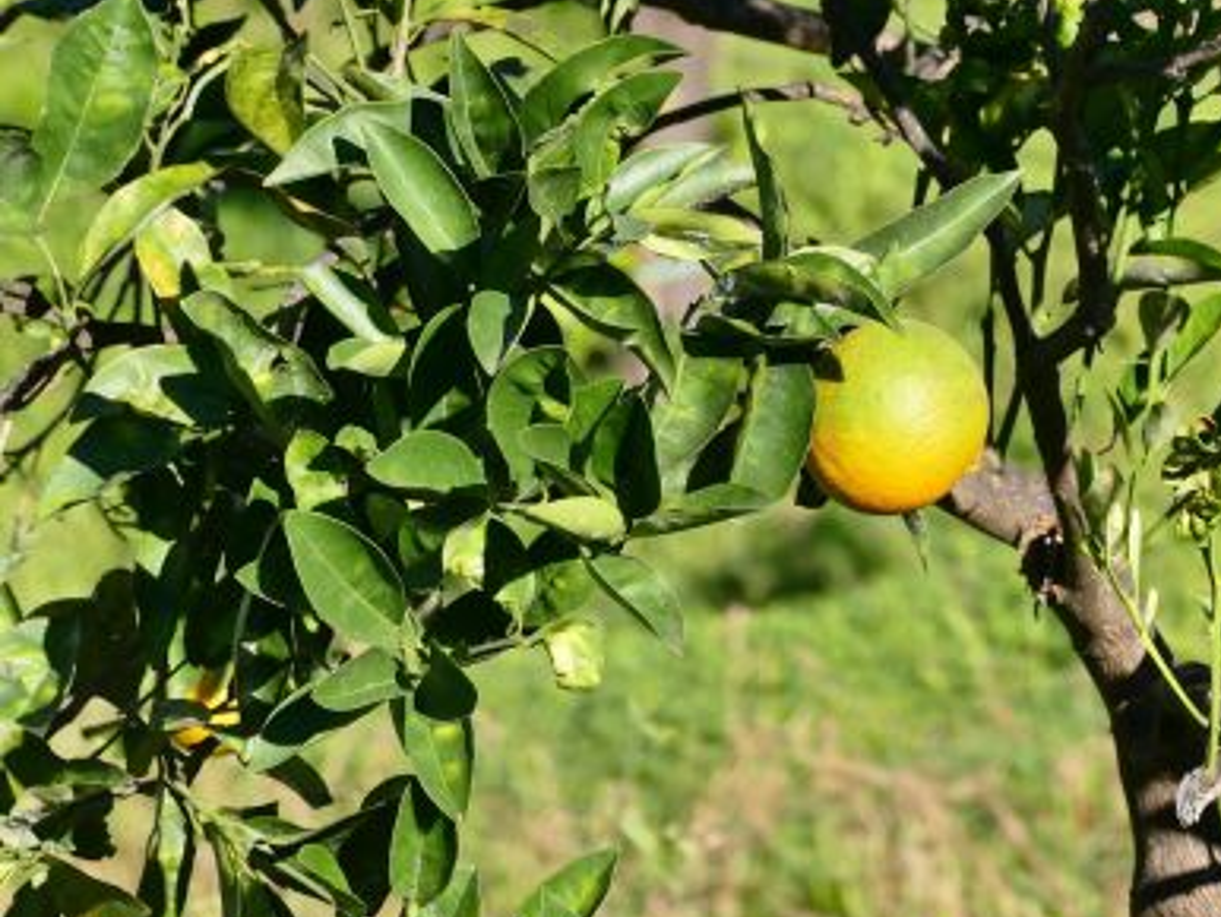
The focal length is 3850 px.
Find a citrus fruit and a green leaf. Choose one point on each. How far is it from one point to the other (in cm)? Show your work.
Citrus fruit: at (896, 418), depth ≈ 147.0 cm
Green leaf: at (96, 96), depth ≈ 142.1 cm
Gap across the image ≈ 31.9 cm
Depth gap = 147.0 - 142.1 = 4.9 cm
Total distance = √(gap across the image² + depth gap²) = √(31.9² + 4.9²) = 32.3 cm
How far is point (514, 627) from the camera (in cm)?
139.1
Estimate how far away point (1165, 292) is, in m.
1.528
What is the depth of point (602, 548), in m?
1.378
